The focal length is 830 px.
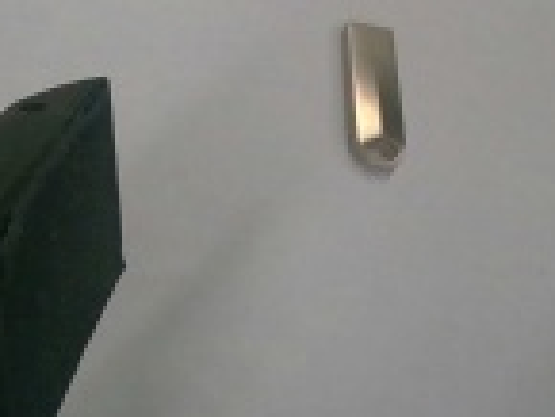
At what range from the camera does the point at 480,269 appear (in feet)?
0.618

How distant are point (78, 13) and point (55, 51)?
1.2 centimetres

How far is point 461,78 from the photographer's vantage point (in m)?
0.210

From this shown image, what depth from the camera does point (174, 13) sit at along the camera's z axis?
0.624ft

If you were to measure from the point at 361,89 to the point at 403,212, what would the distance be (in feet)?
0.102

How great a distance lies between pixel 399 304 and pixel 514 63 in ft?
0.264

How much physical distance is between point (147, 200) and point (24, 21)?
0.157 feet

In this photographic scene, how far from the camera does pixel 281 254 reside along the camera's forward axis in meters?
0.175

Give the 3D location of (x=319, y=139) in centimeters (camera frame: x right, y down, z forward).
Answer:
(1.0, -1.6, 18.9)

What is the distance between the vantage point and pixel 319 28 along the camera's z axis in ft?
0.663

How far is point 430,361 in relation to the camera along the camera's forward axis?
6.93 inches

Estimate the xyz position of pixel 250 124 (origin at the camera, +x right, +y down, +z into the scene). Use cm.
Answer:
(-0.6, -1.9, 18.5)

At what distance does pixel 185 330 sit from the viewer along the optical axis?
0.535ft

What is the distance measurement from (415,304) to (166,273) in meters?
0.053

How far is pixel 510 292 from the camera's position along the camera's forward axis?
0.188m

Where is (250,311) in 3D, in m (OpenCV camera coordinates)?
(-0.005, 0.020, 0.168)

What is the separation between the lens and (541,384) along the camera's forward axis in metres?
0.182

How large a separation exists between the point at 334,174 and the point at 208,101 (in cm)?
3.2
